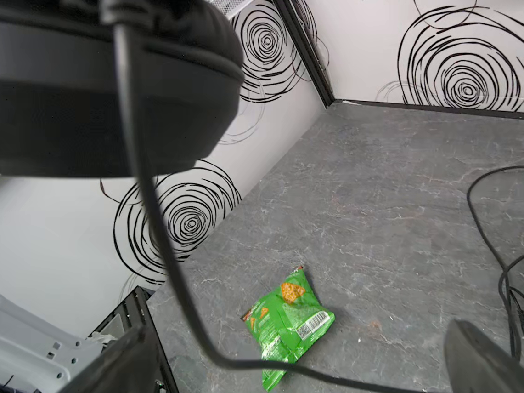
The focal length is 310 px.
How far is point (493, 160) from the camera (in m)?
0.525
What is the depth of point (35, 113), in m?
0.066
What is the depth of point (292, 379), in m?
0.433
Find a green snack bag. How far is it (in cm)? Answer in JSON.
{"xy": [287, 321], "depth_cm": 44.4}
